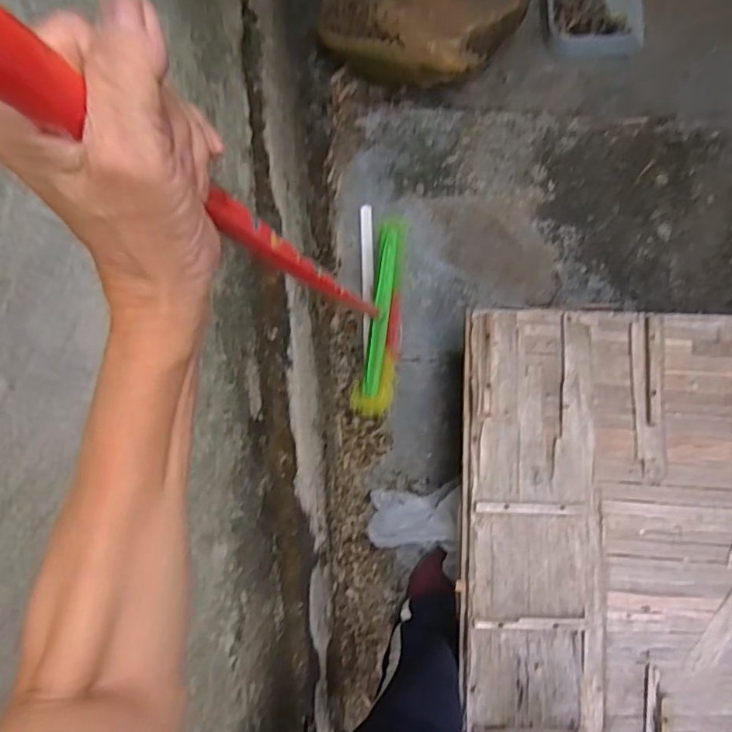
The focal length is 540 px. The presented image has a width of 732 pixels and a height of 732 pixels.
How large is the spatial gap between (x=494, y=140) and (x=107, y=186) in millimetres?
1209

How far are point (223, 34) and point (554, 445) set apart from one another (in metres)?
0.790

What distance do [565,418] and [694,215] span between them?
66.6 cm

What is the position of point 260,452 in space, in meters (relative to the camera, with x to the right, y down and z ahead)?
(-0.148, 0.128, 0.788)

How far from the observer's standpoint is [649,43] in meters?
1.326

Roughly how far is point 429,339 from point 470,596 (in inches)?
21.57

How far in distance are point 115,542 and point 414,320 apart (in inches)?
38.54

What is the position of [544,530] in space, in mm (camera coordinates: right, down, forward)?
(302, 279, 853)

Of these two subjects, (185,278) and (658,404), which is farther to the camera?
(658,404)

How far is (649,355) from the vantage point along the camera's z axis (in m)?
0.897

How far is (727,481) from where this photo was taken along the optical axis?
33.30 inches

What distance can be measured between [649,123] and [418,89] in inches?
21.22

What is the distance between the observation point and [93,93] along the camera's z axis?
0.189 meters

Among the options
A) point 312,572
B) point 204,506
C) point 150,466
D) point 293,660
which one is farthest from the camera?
point 312,572

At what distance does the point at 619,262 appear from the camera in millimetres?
1180

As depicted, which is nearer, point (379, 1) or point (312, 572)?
point (312, 572)

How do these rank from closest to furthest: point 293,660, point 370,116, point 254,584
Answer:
1. point 254,584
2. point 293,660
3. point 370,116

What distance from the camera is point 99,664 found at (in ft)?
0.804

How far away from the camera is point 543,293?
1.187m

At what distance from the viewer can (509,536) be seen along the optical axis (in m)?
0.858

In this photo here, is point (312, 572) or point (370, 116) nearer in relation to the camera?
point (312, 572)

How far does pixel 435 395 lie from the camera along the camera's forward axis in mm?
1155

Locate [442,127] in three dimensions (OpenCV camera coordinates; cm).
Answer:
(17.9, -52.6, 127.3)
